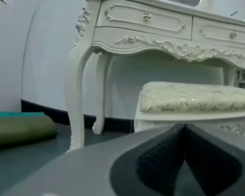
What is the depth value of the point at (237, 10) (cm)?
193.4 centimeters
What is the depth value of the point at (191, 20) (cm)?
41.8 centimeters
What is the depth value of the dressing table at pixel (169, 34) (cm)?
44.3 centimeters
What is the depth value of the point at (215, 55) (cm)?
41.7 centimeters
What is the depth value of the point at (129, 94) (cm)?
93.4 centimeters
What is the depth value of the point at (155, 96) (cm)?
22.1 centimeters
